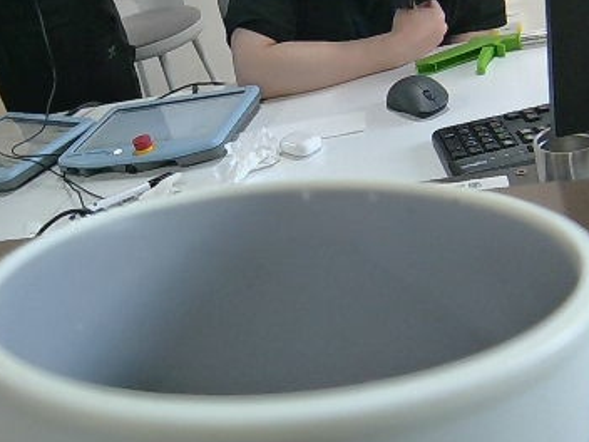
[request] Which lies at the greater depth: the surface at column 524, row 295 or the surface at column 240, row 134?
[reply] The surface at column 240, row 134
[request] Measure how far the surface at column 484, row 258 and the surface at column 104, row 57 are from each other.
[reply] 1.777 metres
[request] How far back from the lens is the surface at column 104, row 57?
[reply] 1.793 metres
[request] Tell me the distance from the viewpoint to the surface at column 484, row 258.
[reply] 0.128 metres
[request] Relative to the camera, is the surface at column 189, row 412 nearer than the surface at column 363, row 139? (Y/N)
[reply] Y
